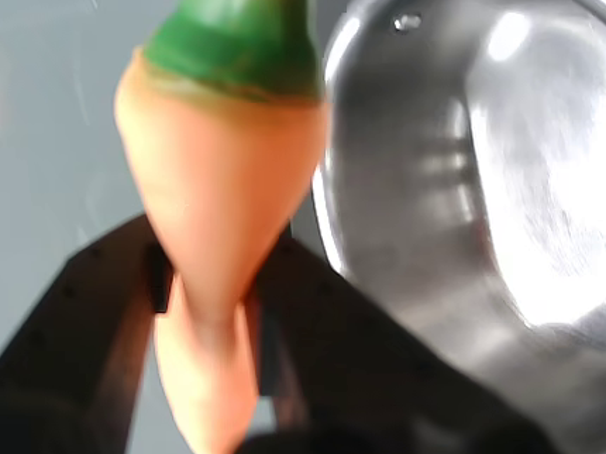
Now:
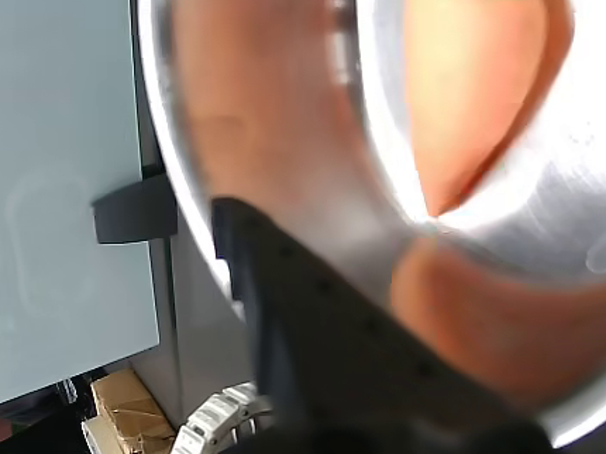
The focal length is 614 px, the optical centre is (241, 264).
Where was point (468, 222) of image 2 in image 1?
[567, 313]
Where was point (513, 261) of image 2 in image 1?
[600, 340]
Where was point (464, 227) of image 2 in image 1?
[564, 317]
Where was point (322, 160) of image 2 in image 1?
[455, 274]
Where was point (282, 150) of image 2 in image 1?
[426, 270]
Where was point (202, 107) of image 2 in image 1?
[366, 242]
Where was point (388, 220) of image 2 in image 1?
[506, 317]
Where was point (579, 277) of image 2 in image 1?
out of view
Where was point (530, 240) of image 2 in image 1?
out of view
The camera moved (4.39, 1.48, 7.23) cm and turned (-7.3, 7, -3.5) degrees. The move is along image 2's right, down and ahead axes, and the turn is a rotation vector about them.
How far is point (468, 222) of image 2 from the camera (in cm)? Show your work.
Match in image 1: (567, 313)
Lens distortion: too large to triangulate
Depth: about 23.5 cm
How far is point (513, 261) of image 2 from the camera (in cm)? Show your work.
Match in image 1: (600, 340)
Lens distortion: too large to triangulate
Depth: about 22.0 cm
